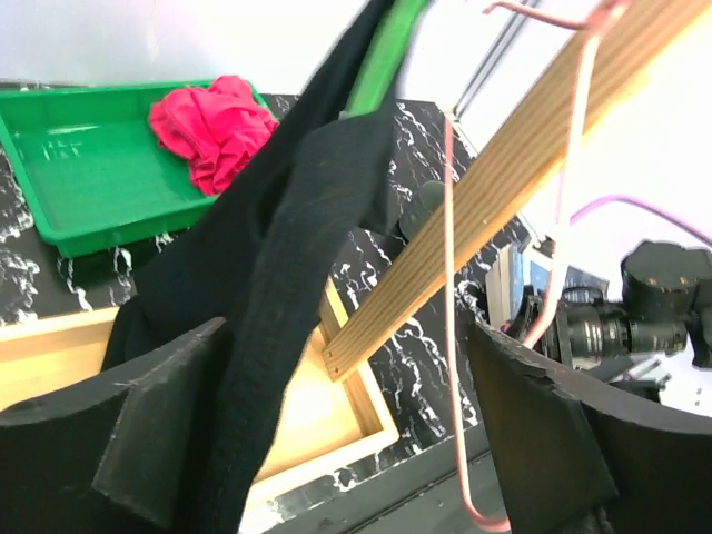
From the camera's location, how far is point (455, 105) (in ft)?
3.71

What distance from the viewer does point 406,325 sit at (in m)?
0.66

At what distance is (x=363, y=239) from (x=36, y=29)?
1.814ft

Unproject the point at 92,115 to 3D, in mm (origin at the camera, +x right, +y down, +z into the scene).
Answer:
(-391, -230, 633)

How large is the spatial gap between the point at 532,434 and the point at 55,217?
0.63 metres

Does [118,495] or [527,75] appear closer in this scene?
[118,495]

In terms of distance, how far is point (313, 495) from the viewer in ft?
1.59

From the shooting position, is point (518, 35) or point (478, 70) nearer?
point (518, 35)

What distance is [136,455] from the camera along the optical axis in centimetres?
8.4

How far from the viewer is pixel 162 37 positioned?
677 mm

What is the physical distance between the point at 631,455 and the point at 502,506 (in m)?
0.58

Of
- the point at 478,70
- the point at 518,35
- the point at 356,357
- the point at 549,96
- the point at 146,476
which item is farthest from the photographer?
the point at 478,70

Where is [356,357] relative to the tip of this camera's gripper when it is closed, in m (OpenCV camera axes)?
(0.001, 0.082, 0.359)

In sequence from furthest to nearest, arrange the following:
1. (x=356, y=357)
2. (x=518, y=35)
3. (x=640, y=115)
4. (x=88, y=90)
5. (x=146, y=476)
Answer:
(x=518, y=35)
(x=640, y=115)
(x=88, y=90)
(x=356, y=357)
(x=146, y=476)

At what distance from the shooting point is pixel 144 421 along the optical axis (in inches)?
3.41

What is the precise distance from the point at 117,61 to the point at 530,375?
79.8cm

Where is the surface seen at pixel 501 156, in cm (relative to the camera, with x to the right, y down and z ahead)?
(9.5, -7.6, 28.7)

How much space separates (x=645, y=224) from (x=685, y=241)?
73 millimetres

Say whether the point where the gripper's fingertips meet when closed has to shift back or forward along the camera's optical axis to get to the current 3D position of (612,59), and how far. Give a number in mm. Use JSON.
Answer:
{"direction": "forward", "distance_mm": 71}

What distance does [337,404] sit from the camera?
54.8cm

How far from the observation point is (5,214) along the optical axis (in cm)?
52.7

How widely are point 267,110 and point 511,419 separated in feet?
2.12

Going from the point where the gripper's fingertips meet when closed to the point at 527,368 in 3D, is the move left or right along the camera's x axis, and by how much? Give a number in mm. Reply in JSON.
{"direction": "right", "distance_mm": 42}

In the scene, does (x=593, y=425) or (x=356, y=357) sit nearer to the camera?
(x=593, y=425)

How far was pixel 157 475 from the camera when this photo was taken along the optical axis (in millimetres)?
94

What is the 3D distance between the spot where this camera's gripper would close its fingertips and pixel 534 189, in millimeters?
189

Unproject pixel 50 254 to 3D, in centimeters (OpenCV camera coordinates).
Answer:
(-37.4, -2.1, 52.2)
